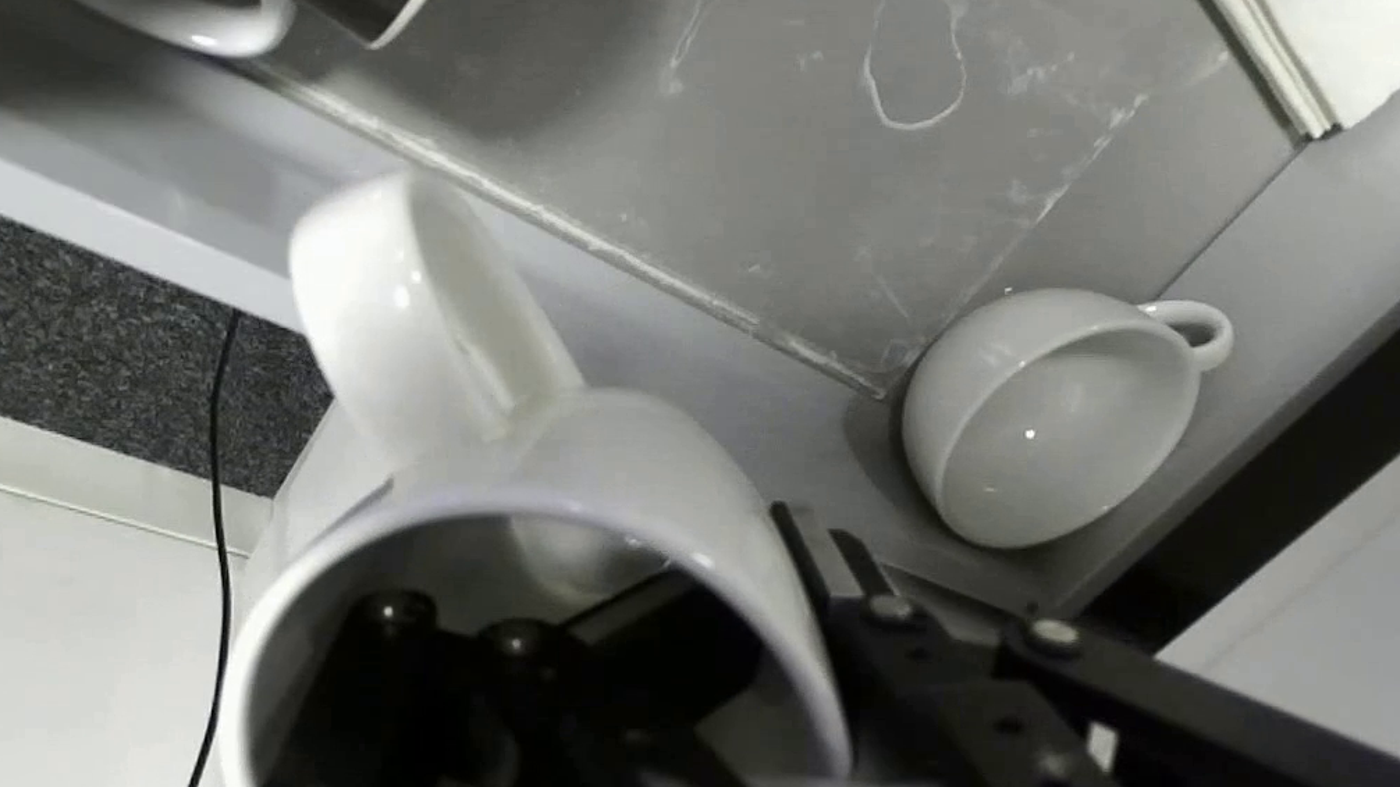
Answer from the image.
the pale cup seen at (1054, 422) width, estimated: 9.6 cm
